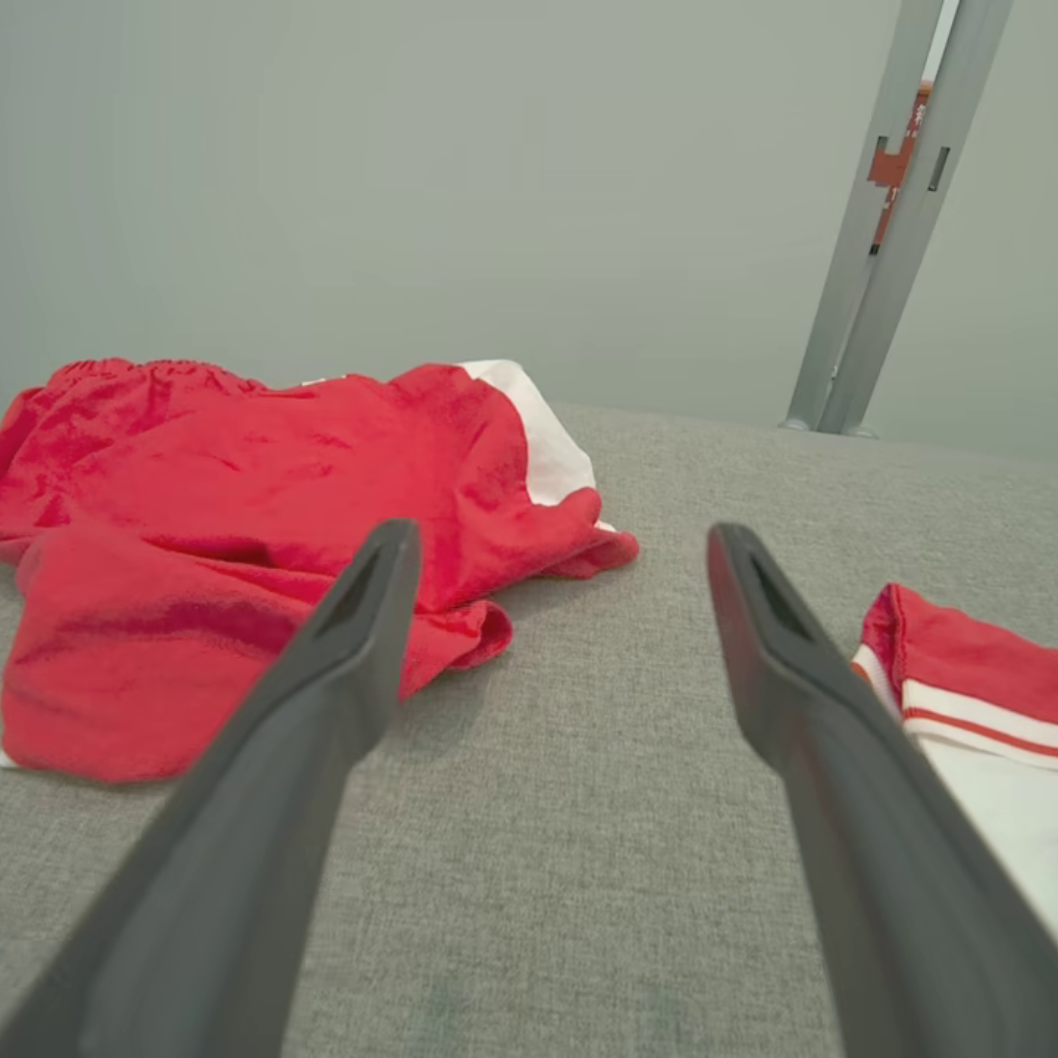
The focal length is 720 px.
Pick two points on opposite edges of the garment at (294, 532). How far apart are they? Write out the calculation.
Physical span ≈ 19.7 cm
Edge pixels: (21, 591), (591, 470)
Span in pixels = √((591 - 21)² + (591 - 470)²) = 583 px
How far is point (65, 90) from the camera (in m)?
0.614
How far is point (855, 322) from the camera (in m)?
0.664
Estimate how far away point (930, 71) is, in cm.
55.7
